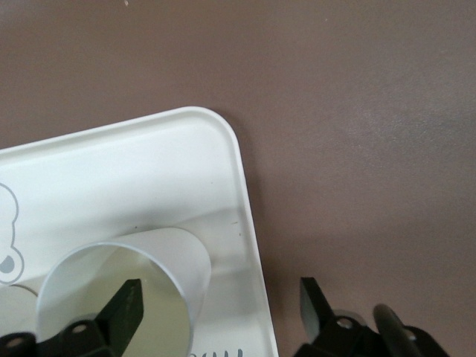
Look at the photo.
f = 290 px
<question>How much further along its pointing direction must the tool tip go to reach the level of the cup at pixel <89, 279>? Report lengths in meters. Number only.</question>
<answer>0.005</answer>
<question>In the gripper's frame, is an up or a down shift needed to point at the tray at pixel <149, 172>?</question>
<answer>up</answer>
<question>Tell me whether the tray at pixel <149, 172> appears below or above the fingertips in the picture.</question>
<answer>Above.</answer>
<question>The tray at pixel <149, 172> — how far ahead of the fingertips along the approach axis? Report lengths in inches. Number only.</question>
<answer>2.1</answer>
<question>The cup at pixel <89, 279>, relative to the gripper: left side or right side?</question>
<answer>left</answer>
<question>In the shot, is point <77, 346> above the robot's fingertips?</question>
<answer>No.</answer>
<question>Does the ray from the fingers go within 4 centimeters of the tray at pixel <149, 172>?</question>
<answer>No.</answer>
